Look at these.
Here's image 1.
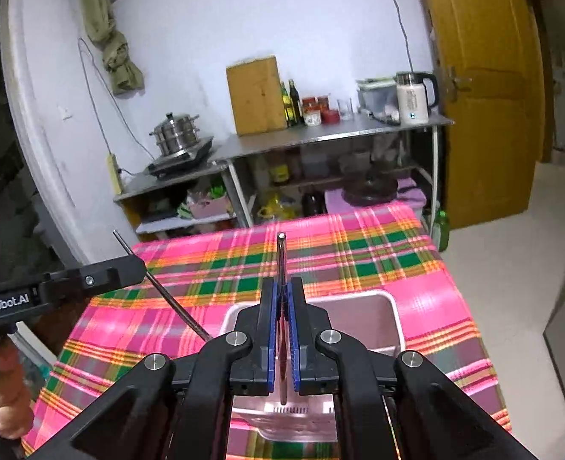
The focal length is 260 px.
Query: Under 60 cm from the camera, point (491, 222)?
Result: No.
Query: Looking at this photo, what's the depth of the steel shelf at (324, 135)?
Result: 113.1 cm.
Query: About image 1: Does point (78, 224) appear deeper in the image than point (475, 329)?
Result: Yes.
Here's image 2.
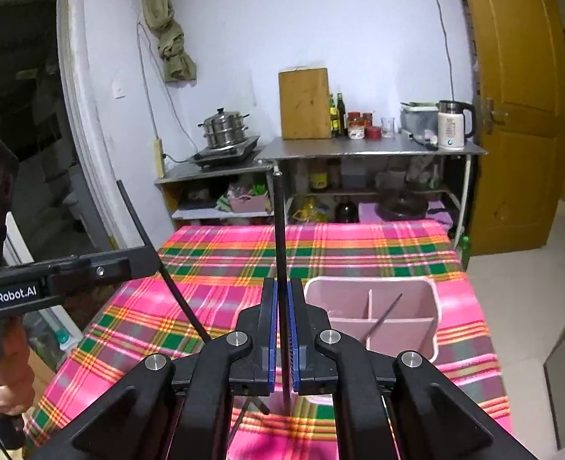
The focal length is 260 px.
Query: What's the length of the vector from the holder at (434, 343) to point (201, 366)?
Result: 25.2 cm.
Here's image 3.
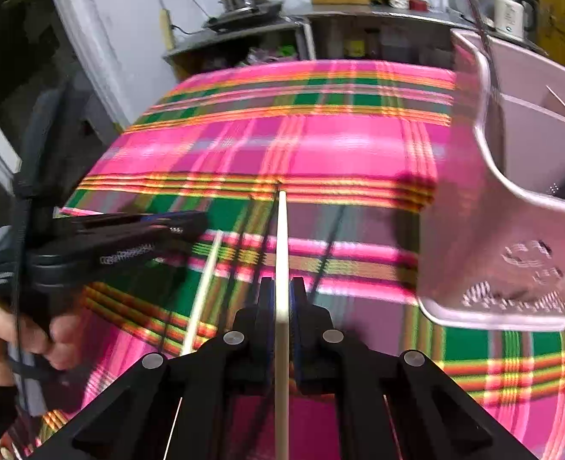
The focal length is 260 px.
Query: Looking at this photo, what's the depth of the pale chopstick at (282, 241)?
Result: 14.9 cm.
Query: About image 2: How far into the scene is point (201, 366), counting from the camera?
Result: 6.5 cm.
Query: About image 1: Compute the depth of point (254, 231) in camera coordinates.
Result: 61.0 cm.
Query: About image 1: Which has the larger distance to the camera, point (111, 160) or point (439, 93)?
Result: Point (111, 160).
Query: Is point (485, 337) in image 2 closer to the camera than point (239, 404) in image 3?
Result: No.
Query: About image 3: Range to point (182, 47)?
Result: 100.1 cm.
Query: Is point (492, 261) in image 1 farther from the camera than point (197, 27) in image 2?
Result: No.
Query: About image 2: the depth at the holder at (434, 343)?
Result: 22.2 cm.
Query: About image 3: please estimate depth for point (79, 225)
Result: 14.1 cm.
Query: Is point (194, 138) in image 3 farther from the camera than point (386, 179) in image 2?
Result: No.
